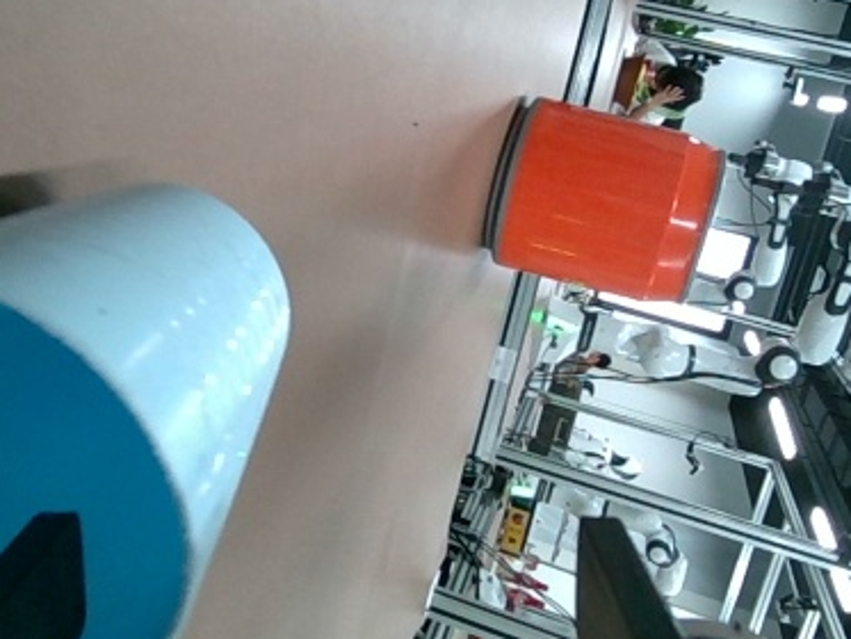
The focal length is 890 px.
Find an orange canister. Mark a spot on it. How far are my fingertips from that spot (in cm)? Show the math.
Where the fingertips would meet: pixel (330, 576), depth ≈ 16.4 cm
Orange canister: pixel (603, 199), depth ≈ 84.5 cm
Ahead = object depth − fingertip depth = 84.5 − 16.4 = 68.1 cm
Right of the fingertips ≈ 21.8 cm
Down from the fingertips ≈ -10.3 cm
Distance = √(ahead² + right² + down²) = √(68.1² + 21.8² + (-10.3)²) = 72.2 cm
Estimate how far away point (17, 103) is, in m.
0.180
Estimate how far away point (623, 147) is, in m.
0.839
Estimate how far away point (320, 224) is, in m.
0.391
